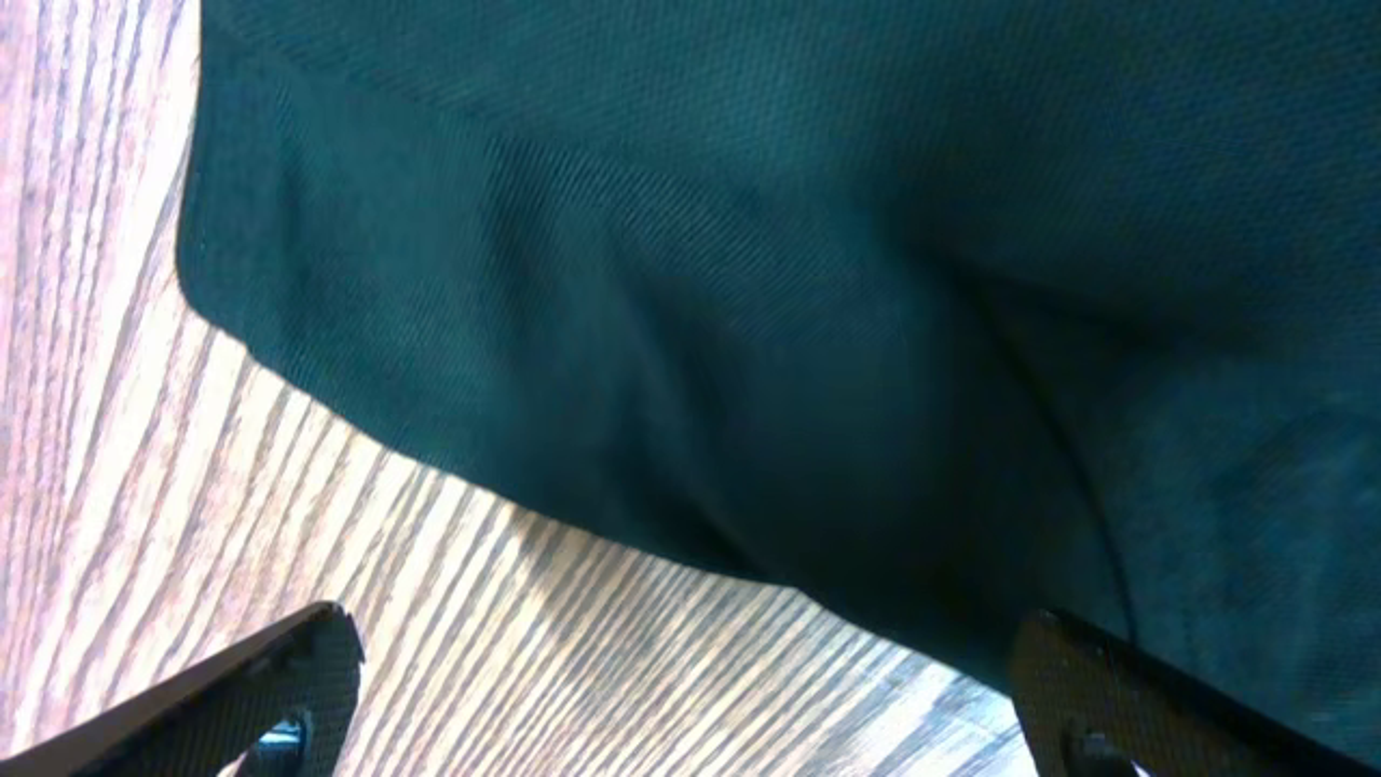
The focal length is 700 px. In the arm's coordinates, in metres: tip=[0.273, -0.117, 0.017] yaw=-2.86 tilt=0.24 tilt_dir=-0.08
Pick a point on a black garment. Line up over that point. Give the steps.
Black garment: at (851, 290)
Spot straight below the gripper: (717, 544)
Offset right in the image ≈ 0.018 m
Offset up in the image ≈ 0.045 m
Image right, in the arm's axes = (cos(yaw), sin(yaw)) = (cos(-2.86), sin(-2.86)) = (-0.961, -0.278)
Image up, in the arm's axes = (-sin(yaw), cos(yaw)) = (0.278, -0.961)
Move = offset right * image right + offset up * image up = 0.018 * (-0.961, -0.278) + 0.045 * (0.278, -0.961) = (-0.005, -0.048) m
New position = tip + move = (0.273, -0.117) + (-0.005, -0.048) = (0.268, -0.165) m
Distance to move = sqrt((-0.005)^2 + (-0.048)^2) = 0.048 m
Lined up before moving (within 0.02 m)? 0.048 >= 0.02, so no
